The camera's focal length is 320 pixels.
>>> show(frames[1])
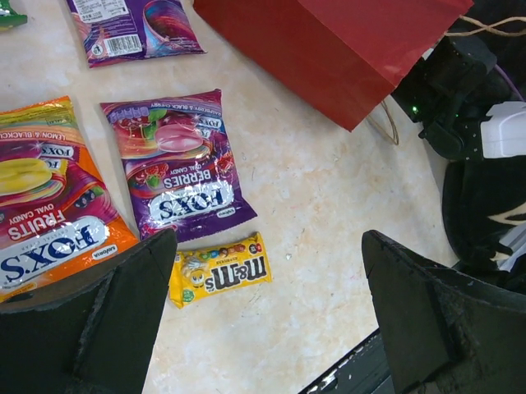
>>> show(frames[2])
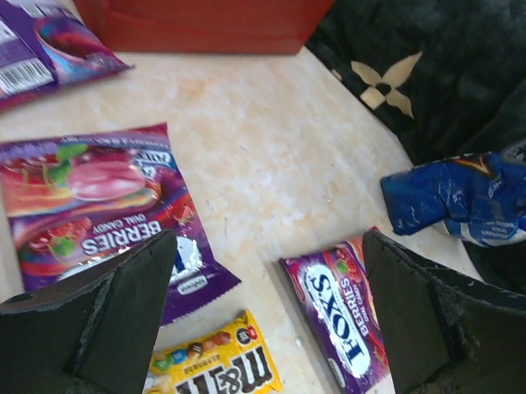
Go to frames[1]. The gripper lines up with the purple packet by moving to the left.
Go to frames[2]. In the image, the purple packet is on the left.
